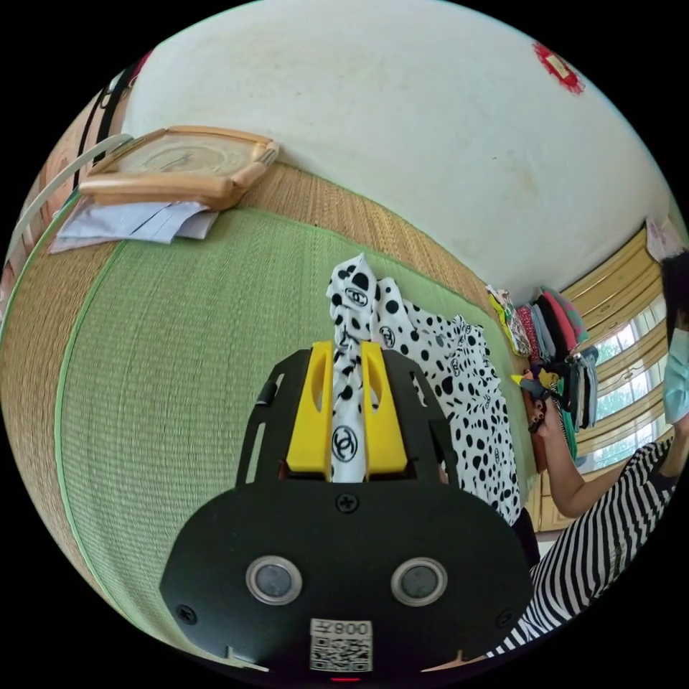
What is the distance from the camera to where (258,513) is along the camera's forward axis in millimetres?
42

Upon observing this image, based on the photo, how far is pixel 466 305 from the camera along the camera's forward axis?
70.6 centimetres

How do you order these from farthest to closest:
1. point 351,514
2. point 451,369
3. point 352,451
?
point 451,369 → point 352,451 → point 351,514

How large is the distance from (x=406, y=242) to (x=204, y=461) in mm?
787

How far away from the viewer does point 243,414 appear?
21.8 centimetres

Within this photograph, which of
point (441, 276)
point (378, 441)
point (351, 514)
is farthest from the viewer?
point (441, 276)

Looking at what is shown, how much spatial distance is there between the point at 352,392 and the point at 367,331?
10.7cm

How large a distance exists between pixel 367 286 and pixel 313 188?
42.4 centimetres

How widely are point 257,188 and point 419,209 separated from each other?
0.64 meters

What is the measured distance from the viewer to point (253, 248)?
1.022ft

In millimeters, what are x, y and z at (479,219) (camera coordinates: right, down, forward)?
(612, -616, 711)

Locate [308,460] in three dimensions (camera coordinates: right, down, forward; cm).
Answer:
(-1.4, 3.8, 6.3)

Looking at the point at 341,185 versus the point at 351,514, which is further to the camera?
the point at 341,185

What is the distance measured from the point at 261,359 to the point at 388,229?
0.61 m

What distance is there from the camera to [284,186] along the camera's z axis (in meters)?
0.43

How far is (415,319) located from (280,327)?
307 mm

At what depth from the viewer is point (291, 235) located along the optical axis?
0.37m

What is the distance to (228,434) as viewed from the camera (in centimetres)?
20.0

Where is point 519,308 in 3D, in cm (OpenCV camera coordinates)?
(126.3, -31.4, 116.0)

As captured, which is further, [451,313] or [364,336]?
[451,313]

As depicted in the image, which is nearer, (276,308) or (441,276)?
(276,308)

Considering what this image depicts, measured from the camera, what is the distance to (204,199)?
0.775 feet

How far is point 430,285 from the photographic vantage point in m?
0.59
